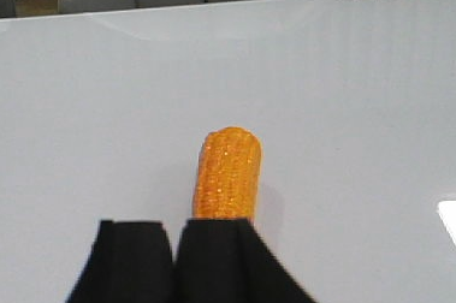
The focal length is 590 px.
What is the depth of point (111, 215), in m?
0.44
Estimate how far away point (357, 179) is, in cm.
44.7
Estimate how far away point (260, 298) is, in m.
0.09
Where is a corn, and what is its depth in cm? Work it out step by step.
Pixel: (226, 173)
Edge pixels: (197, 170), (259, 178)
Apparent size = √((259 − 197)² + (178 − 170)²) = 63 px
Real size ≈ 4.3 cm
Depth = focal length × real size ÷ apparent size = 590 × 4.3 ÷ 63 = 40.3 cm
